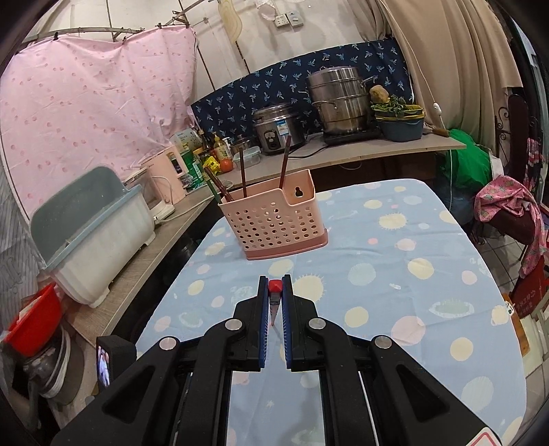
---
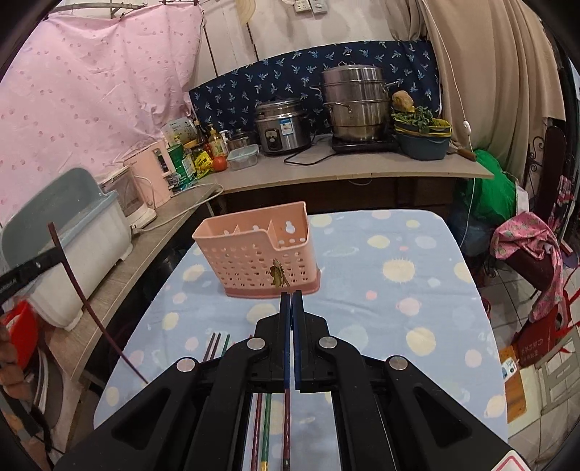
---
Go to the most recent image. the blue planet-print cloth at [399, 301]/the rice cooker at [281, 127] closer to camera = The blue planet-print cloth
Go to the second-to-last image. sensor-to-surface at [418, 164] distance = 767 millimeters
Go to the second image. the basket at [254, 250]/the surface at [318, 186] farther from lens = The surface at [318, 186]
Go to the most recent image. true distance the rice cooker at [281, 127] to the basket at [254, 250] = 776 millimeters
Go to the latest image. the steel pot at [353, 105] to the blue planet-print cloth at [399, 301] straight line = 735 millimeters
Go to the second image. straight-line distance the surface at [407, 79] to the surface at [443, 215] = 722 millimeters
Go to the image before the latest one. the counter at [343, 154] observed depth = 782 millimeters
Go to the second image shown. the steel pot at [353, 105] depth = 717 millimeters
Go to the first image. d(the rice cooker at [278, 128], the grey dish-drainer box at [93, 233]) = 937 millimeters
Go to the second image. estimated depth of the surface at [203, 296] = 441 millimeters
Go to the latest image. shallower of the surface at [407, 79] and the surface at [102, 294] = The surface at [102, 294]
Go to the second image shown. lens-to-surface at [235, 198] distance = 962 millimeters
